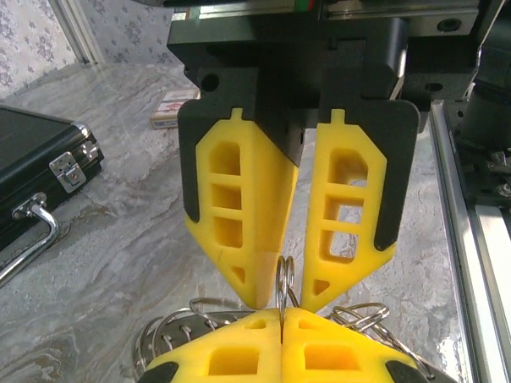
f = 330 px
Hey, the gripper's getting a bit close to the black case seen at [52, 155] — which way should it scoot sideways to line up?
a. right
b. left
b
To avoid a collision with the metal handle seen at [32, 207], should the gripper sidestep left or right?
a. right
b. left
a
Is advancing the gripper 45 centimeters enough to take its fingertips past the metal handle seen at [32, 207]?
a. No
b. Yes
b
